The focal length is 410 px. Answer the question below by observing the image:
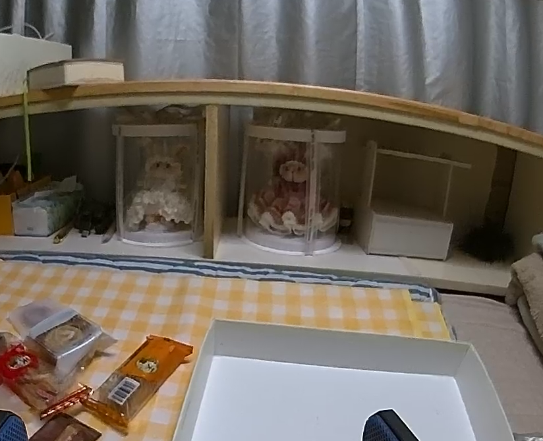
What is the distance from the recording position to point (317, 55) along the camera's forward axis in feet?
2.70

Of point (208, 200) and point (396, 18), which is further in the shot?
point (396, 18)

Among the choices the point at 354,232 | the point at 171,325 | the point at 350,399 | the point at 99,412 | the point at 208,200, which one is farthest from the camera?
the point at 354,232

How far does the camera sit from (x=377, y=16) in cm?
80.4

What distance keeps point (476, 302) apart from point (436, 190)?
0.23 m

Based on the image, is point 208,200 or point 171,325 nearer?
point 171,325

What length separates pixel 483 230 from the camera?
869mm

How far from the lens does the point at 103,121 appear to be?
826 millimetres

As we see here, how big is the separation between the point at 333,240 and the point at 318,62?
1.261ft

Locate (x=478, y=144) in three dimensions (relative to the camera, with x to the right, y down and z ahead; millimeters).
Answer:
(465, -184, 820)

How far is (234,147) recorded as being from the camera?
0.74 m

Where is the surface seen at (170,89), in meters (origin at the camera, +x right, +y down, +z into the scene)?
(-0.136, -0.191, 0.552)

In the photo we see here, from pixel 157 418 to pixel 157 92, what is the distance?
43.7cm

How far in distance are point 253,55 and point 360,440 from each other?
2.446ft

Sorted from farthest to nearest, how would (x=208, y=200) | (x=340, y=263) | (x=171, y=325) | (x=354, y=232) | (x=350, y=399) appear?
(x=354, y=232), (x=340, y=263), (x=208, y=200), (x=171, y=325), (x=350, y=399)

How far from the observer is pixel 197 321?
19.00 inches

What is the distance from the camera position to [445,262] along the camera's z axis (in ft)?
2.39

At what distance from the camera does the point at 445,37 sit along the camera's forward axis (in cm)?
79.9

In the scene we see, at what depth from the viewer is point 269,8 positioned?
788 mm

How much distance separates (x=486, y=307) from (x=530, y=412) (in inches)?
9.33

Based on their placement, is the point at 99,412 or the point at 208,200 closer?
the point at 99,412

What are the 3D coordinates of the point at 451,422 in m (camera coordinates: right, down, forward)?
(0.204, 0.201, 0.369)

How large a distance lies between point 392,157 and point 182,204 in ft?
1.28
